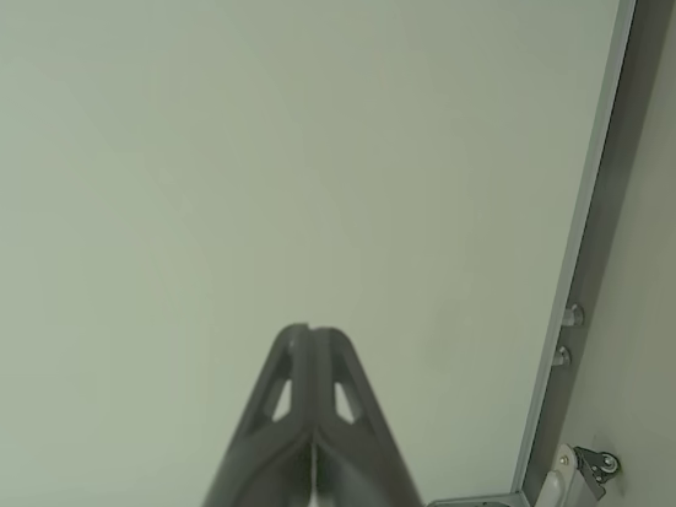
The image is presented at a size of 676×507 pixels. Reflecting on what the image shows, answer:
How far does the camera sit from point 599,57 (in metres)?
0.77

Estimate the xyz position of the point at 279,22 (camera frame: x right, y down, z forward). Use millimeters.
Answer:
(-70, -261, 698)

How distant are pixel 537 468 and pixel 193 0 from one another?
37.81 inches

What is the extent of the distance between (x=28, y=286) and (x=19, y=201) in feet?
0.41

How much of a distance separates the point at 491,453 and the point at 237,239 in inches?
24.00

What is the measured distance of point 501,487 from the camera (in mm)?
1112

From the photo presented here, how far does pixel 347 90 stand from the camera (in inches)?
29.26

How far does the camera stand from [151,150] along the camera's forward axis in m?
0.74

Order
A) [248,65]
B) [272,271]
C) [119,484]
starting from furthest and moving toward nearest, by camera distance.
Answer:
[119,484] → [272,271] → [248,65]

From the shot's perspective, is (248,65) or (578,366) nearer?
(248,65)

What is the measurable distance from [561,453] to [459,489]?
0.24 metres

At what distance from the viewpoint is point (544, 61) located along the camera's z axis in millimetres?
760

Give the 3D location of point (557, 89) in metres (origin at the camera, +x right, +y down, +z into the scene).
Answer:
(0.267, -0.201, 0.778)

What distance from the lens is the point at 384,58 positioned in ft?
2.40

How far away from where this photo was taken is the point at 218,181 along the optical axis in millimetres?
772

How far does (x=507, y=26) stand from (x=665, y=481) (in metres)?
0.62

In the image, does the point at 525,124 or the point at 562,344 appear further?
the point at 562,344

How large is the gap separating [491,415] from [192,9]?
77.4 centimetres

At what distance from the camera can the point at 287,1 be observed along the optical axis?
27.18 inches

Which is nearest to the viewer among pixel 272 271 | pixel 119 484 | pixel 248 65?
pixel 248 65

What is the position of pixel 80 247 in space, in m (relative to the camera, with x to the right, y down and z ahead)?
(-0.349, -0.007, 0.784)

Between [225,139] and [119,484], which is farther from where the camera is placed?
[119,484]

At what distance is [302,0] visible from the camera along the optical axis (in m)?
0.69
